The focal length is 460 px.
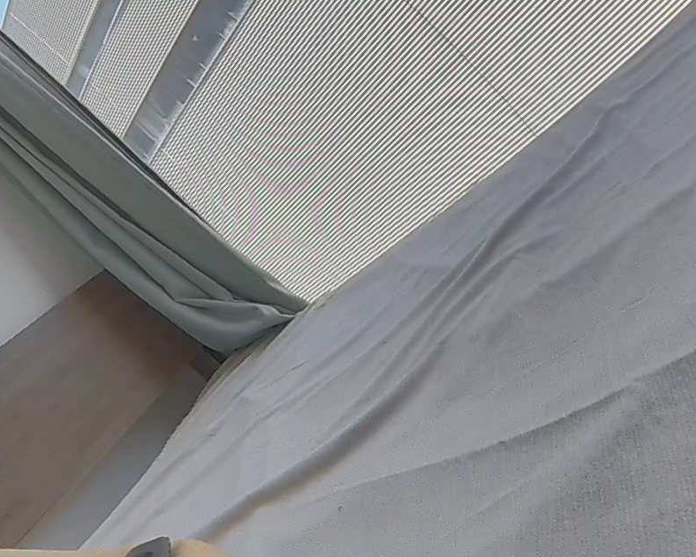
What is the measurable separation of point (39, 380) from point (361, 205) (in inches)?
35.80

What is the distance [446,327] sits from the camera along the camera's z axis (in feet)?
1.763

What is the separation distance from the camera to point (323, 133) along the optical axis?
42.10 inches

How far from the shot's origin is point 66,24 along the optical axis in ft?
3.541

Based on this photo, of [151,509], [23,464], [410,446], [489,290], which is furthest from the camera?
[23,464]

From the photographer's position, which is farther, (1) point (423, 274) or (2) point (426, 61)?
(2) point (426, 61)

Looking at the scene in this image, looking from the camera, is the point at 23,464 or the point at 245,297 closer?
the point at 23,464

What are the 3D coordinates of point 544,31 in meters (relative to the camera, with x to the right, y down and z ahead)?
(0.415, -0.474, 0.880)

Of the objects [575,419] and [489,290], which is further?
[489,290]

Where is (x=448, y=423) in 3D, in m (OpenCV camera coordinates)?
(0.087, 0.117, 0.388)

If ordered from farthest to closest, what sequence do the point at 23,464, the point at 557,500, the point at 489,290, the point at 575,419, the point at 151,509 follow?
the point at 23,464 > the point at 151,509 > the point at 489,290 > the point at 575,419 > the point at 557,500

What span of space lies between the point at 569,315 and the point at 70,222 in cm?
122.1

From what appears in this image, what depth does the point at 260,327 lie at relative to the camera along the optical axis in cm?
117.2

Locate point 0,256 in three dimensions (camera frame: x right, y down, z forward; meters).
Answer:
(-0.961, -0.077, 1.041)

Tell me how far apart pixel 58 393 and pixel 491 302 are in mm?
996

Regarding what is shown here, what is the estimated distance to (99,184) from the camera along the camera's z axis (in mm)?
1105

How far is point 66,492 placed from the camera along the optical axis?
0.841 metres

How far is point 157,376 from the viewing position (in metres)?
1.186

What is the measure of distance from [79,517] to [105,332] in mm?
515

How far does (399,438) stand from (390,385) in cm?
10.4

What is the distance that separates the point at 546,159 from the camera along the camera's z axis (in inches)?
28.18

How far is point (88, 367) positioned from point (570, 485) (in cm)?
113.3

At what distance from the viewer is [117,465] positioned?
38.31 inches
